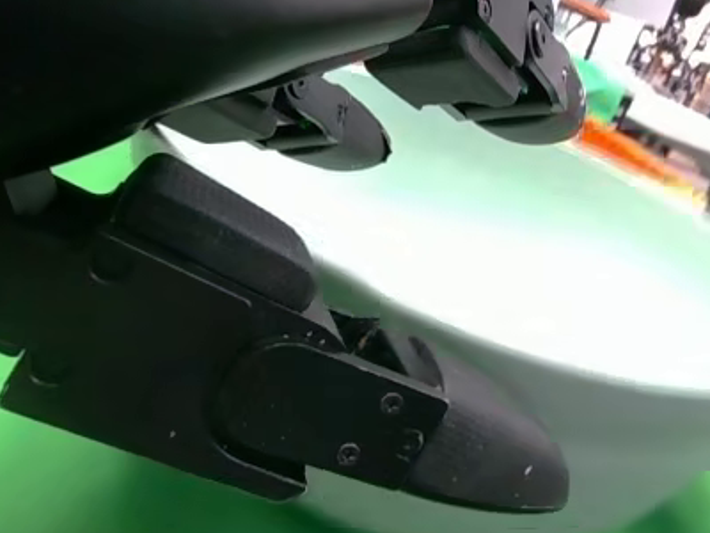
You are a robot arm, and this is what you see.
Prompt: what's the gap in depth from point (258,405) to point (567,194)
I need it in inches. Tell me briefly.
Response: 7.1 in, approximately.

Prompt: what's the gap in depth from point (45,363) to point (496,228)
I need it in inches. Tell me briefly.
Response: 7.6 in, approximately.

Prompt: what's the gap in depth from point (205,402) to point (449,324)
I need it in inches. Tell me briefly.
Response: 1.2 in, approximately.

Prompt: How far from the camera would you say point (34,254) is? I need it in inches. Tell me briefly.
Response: Close to 2.7 in.

